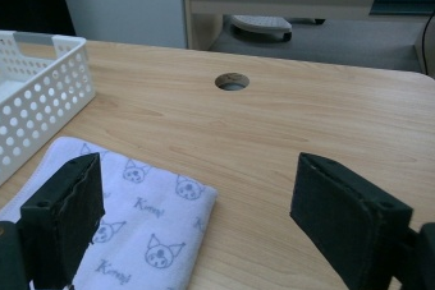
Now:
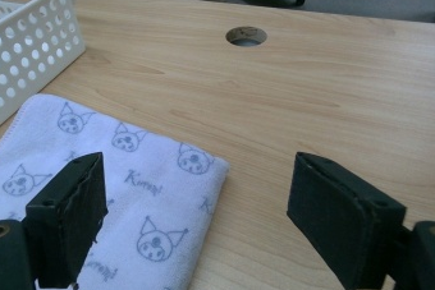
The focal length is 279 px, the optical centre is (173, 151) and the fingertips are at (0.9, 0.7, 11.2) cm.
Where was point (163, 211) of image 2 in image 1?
[165, 230]
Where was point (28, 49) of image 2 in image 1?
[51, 97]
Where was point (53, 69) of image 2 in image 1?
[69, 113]
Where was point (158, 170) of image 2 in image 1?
[160, 197]
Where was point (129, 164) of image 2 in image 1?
[137, 192]
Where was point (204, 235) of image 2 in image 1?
[198, 248]
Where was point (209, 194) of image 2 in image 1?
[201, 215]
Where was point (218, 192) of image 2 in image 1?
[208, 214]
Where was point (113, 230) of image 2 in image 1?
[126, 245]
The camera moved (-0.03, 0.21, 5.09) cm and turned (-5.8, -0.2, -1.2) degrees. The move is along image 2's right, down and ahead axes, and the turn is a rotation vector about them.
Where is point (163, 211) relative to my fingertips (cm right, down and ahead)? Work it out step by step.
Same point in image 1: (165, 230)
Lens distortion: small
With the camera's turn undone = (165, 230) rotated by (5.8, 0.2, 1.2) degrees = (165, 200)
Parallax in y = 200 − 211 = -11 px
Pixels from centre = 200 − 151 = 49 px
Depth = (focal length × move down − pixels from centre × move ahead) ÷ parallax = (279 × 0.21 − 49 × 5.09) ÷ (-11) = (58.59 − 249.41) ÷ (-11) = -190.82 ÷ (-11) = 17.3 cm
Right of the camera = (x − centre x) × depth ÷ focal length = (163 − 173) × 17.3 ÷ 279 = -0.6 cm
Down from the camera = (y − centre y) × depth ÷ focal length = (211 − 151) × 17.3 ÷ 279 = 3.7 cm
From the fingertips = (right, down, depth) − fingertips = (-0.6, 3.7, 17.3) − (0.9, 0.7, 11.2) = (-1.5, 3.0, 6.1) cm
Would the fingertips close on that exact spot? no
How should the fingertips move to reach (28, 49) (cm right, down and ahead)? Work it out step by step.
Same point in image 1: (51, 97)
Lens distortion: small
With the camera's turn undone = (51, 97) rotated by (5.8, 0.2, 1.2) degrees = (51, 64)
Parallax in x = 51 − 28 = 23 px
Pixels from centre = 51 − 173 = -122 px
Depth = (focal length × move right − pixels from centre × move ahead) ÷ parallax = (279 × (-0.03) − (-122) × 5.09) ÷ 23 = (-8.37 − (-620.98)) ÷ 23 = 612.61 ÷ 23 = 26.6 cm
Right of the camera ≈ -13.9 cm
Down from the camera ≈ -9.9 cm
From the fingertips = (right, down, depth) − fingertips = (-13.9, -9.9, 26.6) − (0.9, 0.7, 11.2) = (-14.8, -10.6, 15.4) cm
Would the fingertips close on that exact spot? no
